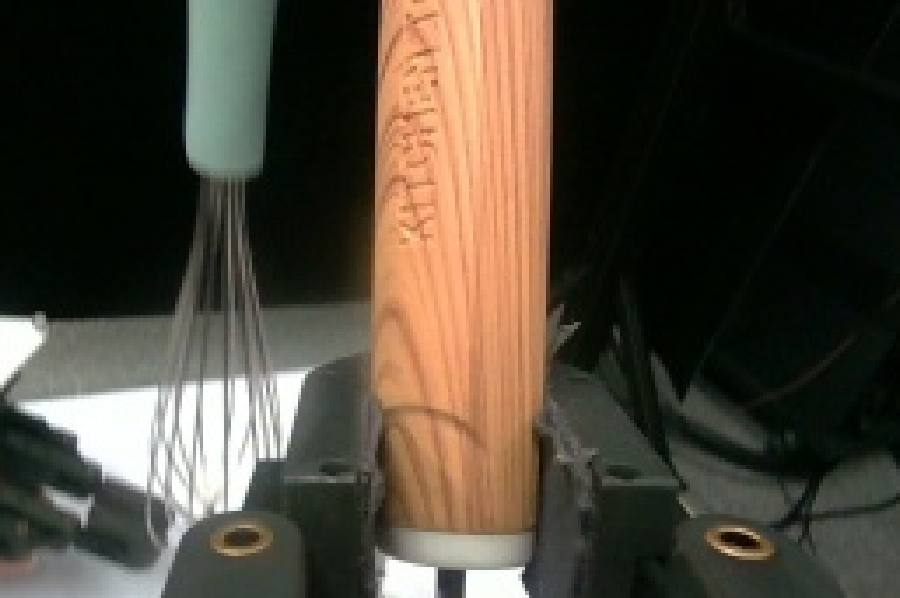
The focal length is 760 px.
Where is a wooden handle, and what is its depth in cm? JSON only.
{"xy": [467, 15], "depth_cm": 8.8}
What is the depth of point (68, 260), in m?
1.280
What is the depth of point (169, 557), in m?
0.429
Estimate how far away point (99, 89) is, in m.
1.123
